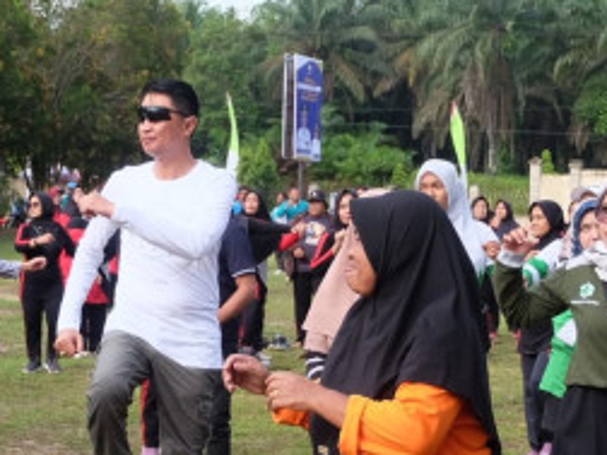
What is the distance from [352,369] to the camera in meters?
3.48

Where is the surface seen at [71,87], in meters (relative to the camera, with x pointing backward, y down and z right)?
(-56.29, -5.71, -9.48)

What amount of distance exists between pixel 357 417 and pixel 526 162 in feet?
186

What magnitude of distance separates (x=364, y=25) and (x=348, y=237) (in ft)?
194

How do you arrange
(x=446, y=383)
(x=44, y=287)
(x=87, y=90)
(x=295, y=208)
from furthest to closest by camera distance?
(x=87, y=90), (x=295, y=208), (x=44, y=287), (x=446, y=383)

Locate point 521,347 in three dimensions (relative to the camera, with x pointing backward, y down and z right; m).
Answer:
(-8.77, 0.74, 1.34)

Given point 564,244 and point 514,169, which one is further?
point 514,169

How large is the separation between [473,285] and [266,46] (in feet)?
200

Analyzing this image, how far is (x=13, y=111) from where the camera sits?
159ft

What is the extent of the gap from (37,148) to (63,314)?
4740 cm

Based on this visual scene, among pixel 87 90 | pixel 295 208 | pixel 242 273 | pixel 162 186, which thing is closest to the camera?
pixel 162 186

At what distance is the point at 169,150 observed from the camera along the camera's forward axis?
215 inches

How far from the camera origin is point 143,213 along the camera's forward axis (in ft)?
17.2

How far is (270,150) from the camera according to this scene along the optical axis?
6081 cm

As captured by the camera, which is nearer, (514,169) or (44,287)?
(44,287)

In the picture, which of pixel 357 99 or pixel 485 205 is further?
pixel 357 99

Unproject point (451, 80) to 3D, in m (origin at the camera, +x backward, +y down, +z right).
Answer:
(-56.92, -5.91, 5.90)

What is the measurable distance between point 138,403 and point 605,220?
7958mm

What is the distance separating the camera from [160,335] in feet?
17.5

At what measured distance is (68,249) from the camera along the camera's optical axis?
13671 millimetres

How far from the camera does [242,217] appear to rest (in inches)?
313

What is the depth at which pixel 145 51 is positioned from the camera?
59184 millimetres

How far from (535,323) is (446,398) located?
1.89 metres
